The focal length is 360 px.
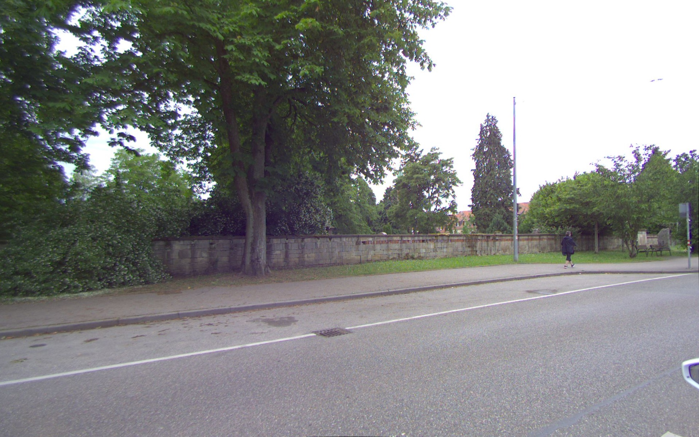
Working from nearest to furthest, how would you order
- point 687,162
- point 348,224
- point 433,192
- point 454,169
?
point 687,162, point 348,224, point 454,169, point 433,192

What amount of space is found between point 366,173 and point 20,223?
10284 millimetres

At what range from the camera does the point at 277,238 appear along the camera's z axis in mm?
14697

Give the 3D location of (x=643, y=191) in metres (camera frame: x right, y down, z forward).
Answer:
(16.33, -1.61, 20.13)

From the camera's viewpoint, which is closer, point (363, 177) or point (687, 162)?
point (363, 177)

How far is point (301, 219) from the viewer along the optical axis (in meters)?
14.9

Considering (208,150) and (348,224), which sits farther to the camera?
(348,224)

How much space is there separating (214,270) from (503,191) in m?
52.3

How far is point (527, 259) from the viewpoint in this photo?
59.0 ft

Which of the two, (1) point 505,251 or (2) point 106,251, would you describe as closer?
(2) point 106,251

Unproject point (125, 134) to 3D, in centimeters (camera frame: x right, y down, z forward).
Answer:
(-644, -237, 1017)

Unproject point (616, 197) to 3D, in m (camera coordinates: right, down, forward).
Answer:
(15.02, -1.31, 20.38)

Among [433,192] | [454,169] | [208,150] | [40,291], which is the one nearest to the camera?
[40,291]

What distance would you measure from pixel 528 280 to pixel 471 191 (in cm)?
4713

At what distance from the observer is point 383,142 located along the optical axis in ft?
44.1

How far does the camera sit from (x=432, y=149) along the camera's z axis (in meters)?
55.8

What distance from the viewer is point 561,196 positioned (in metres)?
25.4

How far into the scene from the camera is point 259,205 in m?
12.5

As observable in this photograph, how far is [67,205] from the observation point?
10.6 meters

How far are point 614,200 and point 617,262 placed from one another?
551 cm

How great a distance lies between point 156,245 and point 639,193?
24854mm

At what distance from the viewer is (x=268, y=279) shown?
11.3 meters

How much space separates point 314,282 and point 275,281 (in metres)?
1.22
